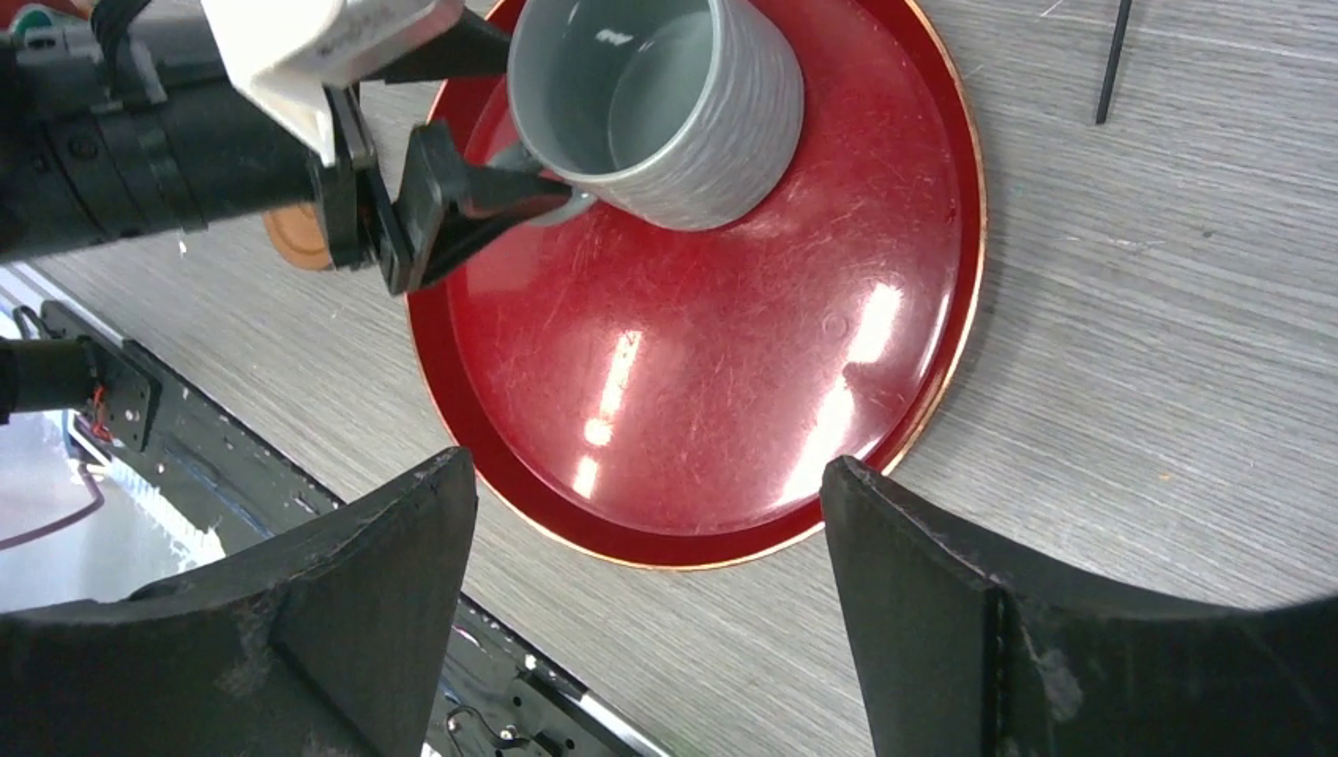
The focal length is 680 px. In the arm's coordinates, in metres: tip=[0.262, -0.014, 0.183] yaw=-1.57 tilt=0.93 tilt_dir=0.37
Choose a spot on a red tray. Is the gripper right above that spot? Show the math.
Red tray: pixel (661, 366)
Going straight down, the gripper lands at: (824, 415)
Error right in the picture ≈ -0.082 m
Error up in the picture ≈ 0.022 m
Picture right, in the arm's axes = (cos(yaw), sin(yaw)) = (cos(-1.57), sin(-1.57)) = (0.001, -1.000)
Picture up, in the arm's axes = (-sin(yaw), cos(yaw)) = (1.000, 0.001)
Move = error right × picture right + error up × picture up = -0.082 × (0.001, -1.000) + 0.022 × (1.000, 0.001) = (0.022, 0.082) m
Goal = tip + move = (0.262, -0.014) + (0.022, 0.082) = (0.284, 0.068) m
Length of the move = √(0.022² + 0.082²) = 0.085 m
Lined up (within 0.02 m)? 0.085 ≥ 0.02, so no
